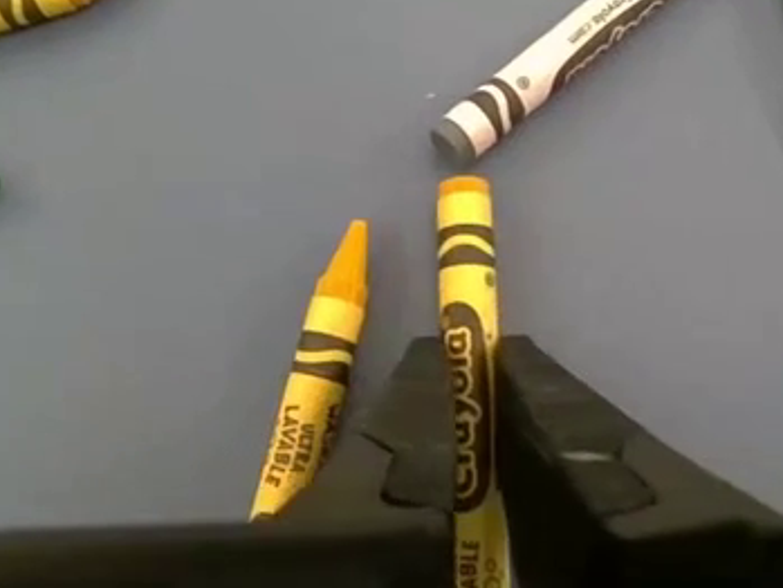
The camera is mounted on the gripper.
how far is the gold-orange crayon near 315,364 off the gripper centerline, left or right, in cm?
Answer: left by 2.3
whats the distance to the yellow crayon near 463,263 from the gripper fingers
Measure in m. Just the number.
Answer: 0.019
